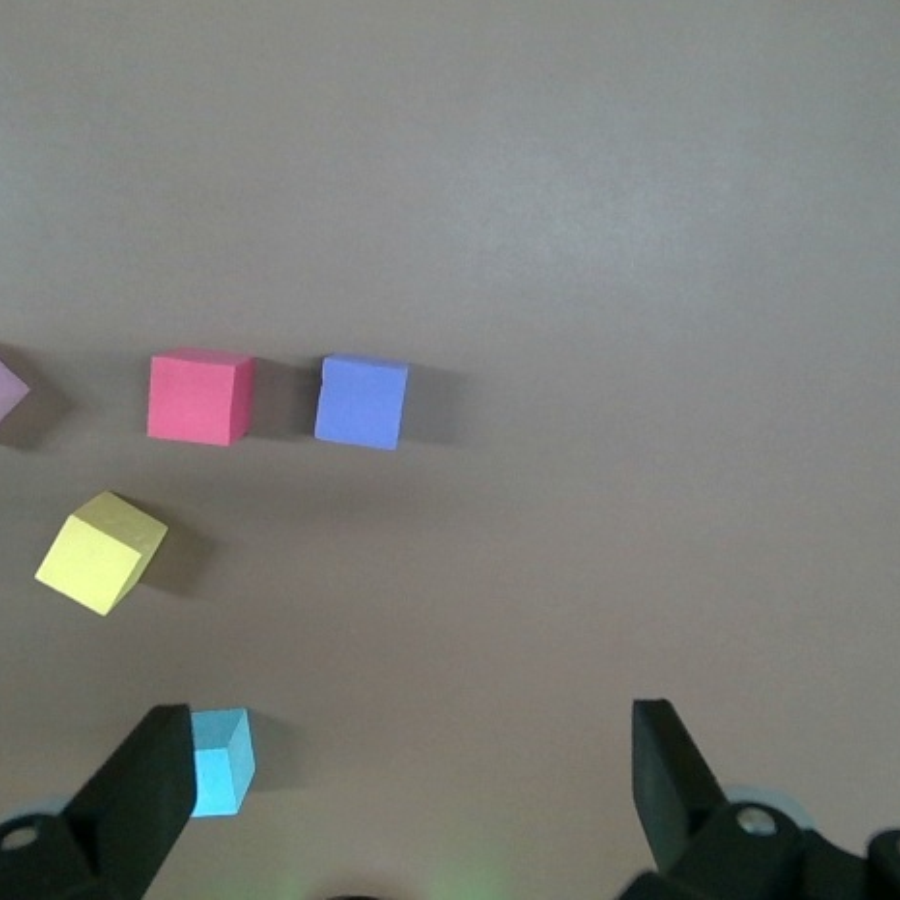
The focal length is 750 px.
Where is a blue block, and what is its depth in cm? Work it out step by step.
Pixel: (221, 759)
Endpoints: (224, 709), (224, 815)
Size in the image = 815 − 709 = 106 px
True size ≈ 8.3 cm
Distance = focal length × true size ÷ size in the image = 750 × 8.3 ÷ 106 = 58.7 cm
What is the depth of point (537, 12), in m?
0.531
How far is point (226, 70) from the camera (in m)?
0.536
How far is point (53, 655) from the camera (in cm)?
63.3
